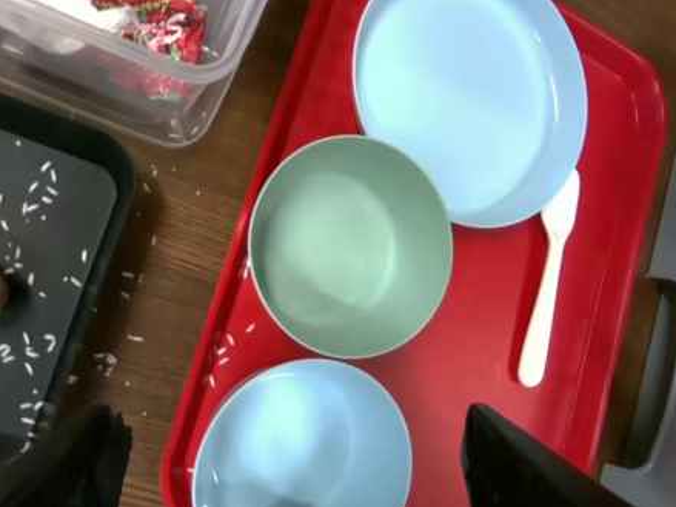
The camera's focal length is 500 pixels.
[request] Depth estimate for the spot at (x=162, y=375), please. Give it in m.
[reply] 0.272
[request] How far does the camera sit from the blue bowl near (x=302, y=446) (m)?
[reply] 0.299
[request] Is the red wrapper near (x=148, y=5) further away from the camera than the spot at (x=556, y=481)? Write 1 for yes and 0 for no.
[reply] 1
